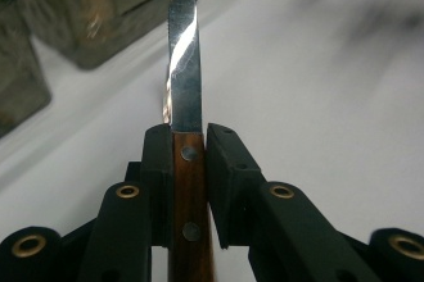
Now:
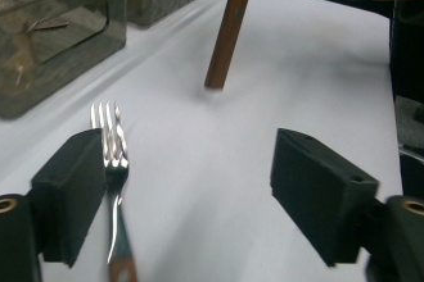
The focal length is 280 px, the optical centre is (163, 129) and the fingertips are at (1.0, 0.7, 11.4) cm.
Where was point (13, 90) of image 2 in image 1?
[90, 41]
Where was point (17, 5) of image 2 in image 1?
out of view
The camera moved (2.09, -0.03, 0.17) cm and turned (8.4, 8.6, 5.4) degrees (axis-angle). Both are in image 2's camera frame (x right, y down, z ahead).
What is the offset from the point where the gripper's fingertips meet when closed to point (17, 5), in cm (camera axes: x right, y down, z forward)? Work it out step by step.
Same point in image 1: out of view, so can't triangulate
Depth ≈ 16.8 cm
Right of the camera ≈ -8.9 cm
Down from the camera ≈ -7.5 cm
From the fingertips = (right, down, depth) − fingertips = (-8.9, -7.5, 16.8) − (1.0, 0.7, 11.4) = (-9.9, -8.2, 5.4) cm
Between the fingers? no
